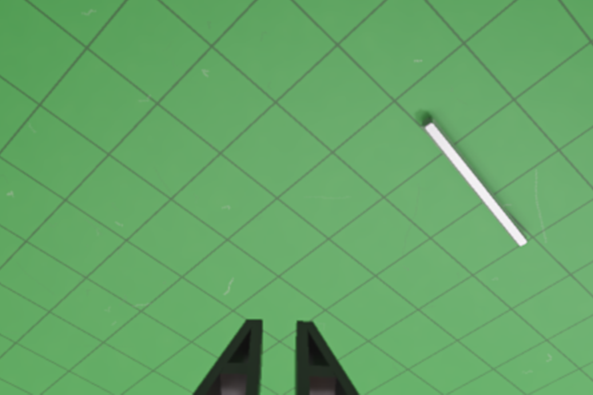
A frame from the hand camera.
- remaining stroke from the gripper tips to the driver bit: 2.8 inches
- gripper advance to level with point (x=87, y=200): 2.9 inches
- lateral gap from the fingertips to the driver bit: 2.4 inches right
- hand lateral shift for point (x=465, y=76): 2.1 inches right
